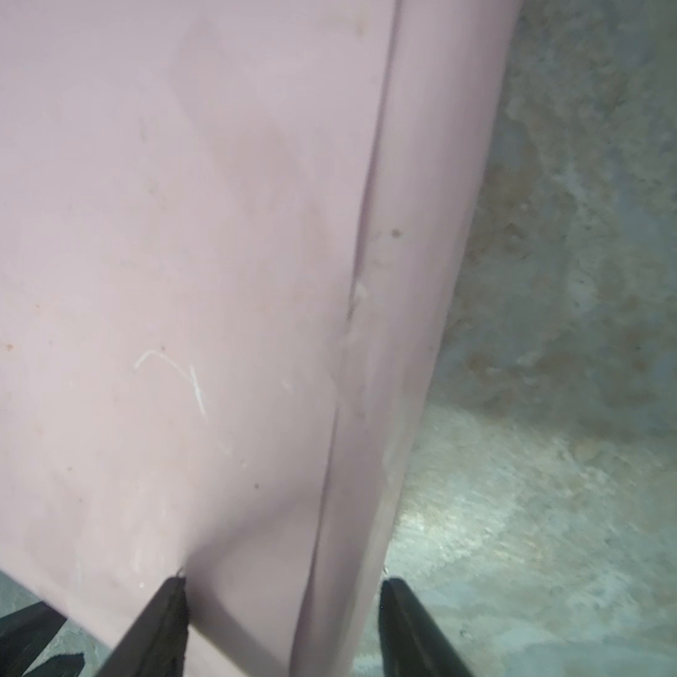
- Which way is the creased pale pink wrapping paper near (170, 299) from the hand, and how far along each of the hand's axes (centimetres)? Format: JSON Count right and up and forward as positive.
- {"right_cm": -2.4, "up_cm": 6.3, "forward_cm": 1.3}
